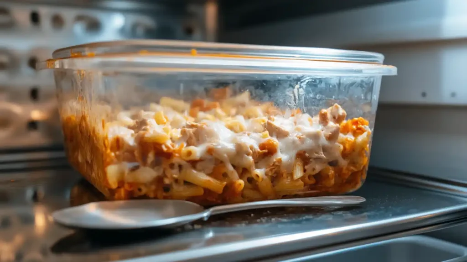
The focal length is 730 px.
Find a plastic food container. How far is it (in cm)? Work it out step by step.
Location: (217, 119)
Endpoints: (60, 113), (371, 122)
Span in the image = √((371 − 60)² + (122 − 113)²) = 311 px
Real span ≈ 18.4 cm
Distance = focal length × real span ÷ span in the image = 730 × 18.4 ÷ 311 = 43.2 cm
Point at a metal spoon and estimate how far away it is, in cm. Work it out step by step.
Location: (171, 212)
Endpoints: (54, 219), (365, 200)
Span in the image = √((365 − 54)² + (219 − 200)²) = 312 px
Real span ≈ 17.0 cm
Distance = focal length × real span ÷ span in the image = 730 × 17.0 ÷ 312 = 39.8 cm
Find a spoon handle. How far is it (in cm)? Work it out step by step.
Location: (289, 202)
Endpoints: (208, 209), (363, 198)
Span in the image = √((363 − 208)² + (209 − 198)²) = 155 px
Real span ≈ 9.0 cm
Distance = focal length × real span ÷ span in the image = 730 × 9.0 ÷ 155 = 42.4 cm
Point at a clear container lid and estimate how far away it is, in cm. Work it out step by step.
Location: (214, 60)
Endpoints: (40, 62), (396, 68)
Span in the image = √((396 − 40)² + (68 − 62)²) = 356 px
Real span ≈ 20.5 cm
Distance = focal length × real span ÷ span in the image = 730 × 20.5 ÷ 356 = 42.0 cm
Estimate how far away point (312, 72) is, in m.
0.443
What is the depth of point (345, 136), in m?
0.456
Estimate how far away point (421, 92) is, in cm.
54.6
